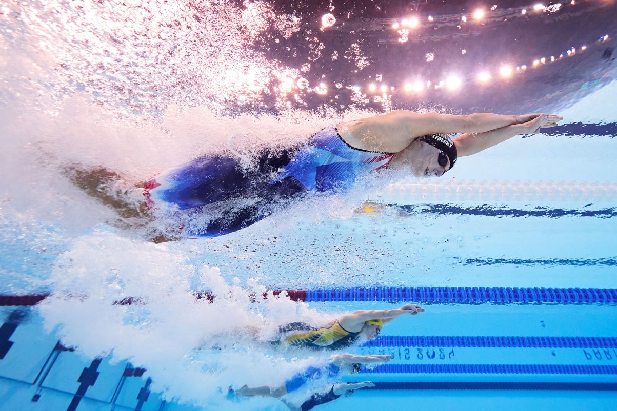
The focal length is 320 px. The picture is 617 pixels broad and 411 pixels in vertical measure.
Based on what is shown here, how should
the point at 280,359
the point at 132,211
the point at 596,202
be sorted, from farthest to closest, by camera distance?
the point at 280,359
the point at 596,202
the point at 132,211

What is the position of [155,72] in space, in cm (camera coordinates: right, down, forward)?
(-137, -121, 286)

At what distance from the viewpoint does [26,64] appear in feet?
8.44

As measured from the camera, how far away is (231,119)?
3.12m

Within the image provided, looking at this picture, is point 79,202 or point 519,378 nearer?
point 79,202

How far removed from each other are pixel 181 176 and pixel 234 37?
130 cm

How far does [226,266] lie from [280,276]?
2.67ft

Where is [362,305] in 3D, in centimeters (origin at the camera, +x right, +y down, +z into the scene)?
(91, 162, 539)

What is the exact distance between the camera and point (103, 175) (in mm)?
2368

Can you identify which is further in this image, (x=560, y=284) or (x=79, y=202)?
(x=560, y=284)

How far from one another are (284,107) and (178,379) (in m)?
4.55

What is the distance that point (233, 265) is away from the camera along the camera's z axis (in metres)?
4.74

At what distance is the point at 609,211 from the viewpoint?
380cm

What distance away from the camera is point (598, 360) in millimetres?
5158

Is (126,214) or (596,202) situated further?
(596,202)

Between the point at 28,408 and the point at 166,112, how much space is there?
3.68 metres

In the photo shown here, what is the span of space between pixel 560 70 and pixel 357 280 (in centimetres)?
365

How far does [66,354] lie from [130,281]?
1.18 meters

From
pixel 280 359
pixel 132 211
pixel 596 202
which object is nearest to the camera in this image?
pixel 132 211

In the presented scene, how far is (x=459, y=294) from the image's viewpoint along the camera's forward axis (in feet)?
16.2

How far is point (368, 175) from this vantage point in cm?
229

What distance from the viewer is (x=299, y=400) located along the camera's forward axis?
4.65m

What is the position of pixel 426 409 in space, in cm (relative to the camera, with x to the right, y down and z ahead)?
(182, 311, 512)
